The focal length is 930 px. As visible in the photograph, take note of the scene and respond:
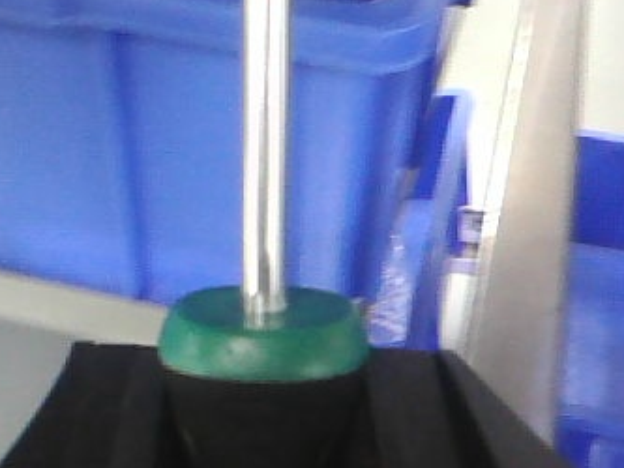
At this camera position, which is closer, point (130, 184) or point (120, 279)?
point (130, 184)

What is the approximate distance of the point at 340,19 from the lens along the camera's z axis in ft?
0.938

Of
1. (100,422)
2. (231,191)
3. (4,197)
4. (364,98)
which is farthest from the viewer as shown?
(4,197)

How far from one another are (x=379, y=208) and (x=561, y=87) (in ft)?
0.729

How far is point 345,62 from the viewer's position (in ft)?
0.946

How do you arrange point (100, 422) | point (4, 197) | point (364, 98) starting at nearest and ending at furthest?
point (100, 422) → point (364, 98) → point (4, 197)

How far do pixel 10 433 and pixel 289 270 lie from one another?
127 millimetres

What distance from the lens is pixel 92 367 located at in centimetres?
10.9

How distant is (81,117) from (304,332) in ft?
0.857

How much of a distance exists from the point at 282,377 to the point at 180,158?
0.826 ft

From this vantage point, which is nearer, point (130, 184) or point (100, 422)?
point (100, 422)

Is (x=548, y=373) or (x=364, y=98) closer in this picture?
(x=364, y=98)

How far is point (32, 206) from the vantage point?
15.36 inches

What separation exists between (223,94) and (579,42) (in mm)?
328

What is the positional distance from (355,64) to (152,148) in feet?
0.321

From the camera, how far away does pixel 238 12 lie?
289 mm

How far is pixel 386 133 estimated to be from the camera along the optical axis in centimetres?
33.6

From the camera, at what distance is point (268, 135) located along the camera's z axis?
0.112 meters

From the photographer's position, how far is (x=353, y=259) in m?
0.365

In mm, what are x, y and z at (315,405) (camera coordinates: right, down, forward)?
(0, 19, 105)

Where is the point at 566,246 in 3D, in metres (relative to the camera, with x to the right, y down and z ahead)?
(0.117, 0.005, 0.438)

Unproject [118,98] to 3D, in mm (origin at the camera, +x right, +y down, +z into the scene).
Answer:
(-71, -50, 334)

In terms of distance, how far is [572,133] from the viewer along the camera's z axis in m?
0.506
